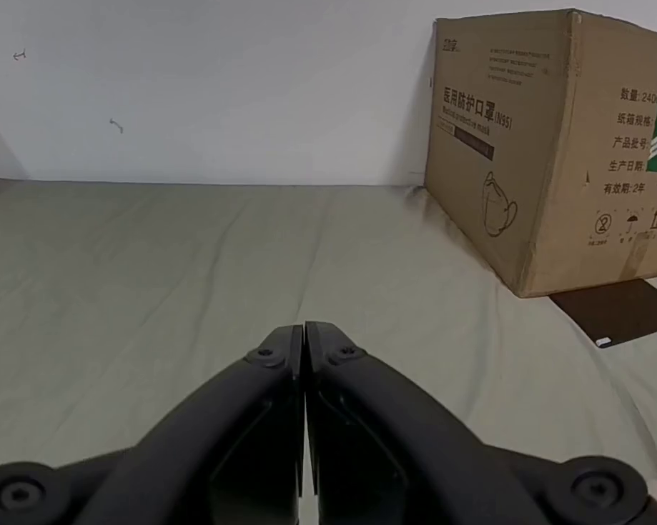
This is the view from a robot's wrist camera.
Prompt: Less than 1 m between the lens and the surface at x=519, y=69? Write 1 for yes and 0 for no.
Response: 1

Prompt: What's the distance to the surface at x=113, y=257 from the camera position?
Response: 0.729 m.

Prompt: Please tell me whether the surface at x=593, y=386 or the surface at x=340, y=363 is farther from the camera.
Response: The surface at x=593, y=386.

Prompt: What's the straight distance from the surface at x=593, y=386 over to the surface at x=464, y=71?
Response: 0.727 m.

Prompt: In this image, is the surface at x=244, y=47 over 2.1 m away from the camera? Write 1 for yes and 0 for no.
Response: 0

